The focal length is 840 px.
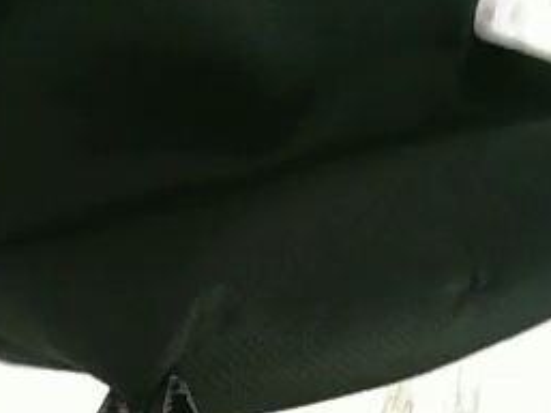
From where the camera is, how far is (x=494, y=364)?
0.461 meters

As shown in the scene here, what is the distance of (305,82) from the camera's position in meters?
0.292

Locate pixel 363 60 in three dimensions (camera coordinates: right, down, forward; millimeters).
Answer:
(30, -50, 309)

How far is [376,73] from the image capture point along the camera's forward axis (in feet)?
1.026

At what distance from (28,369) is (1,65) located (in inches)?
3.74

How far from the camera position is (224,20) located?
266 millimetres

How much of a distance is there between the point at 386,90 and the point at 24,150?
14.1 cm

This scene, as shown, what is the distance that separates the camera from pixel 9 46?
0.221 metres

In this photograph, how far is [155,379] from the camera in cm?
14.0

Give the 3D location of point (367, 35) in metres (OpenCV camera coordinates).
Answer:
(0.031, -0.059, 0.311)

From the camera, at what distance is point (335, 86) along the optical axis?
0.988 feet

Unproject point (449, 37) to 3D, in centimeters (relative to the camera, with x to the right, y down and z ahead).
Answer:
(6.4, -6.3, 33.8)

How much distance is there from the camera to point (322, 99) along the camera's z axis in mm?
297

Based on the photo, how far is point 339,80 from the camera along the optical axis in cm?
30.3
